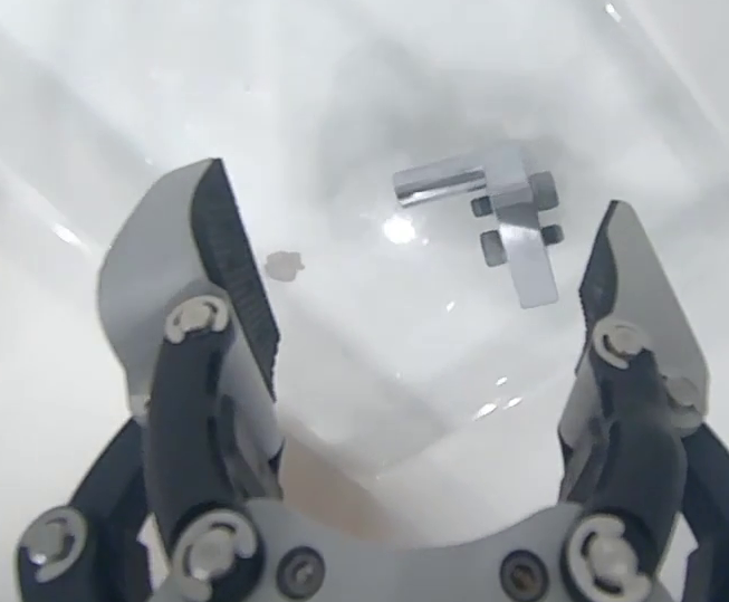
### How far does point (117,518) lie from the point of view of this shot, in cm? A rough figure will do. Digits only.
8

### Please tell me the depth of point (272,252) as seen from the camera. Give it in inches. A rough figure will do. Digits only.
7

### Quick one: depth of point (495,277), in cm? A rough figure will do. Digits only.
16

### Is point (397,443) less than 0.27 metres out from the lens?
yes

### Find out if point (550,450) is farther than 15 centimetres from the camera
yes

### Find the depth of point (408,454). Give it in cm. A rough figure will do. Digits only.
21

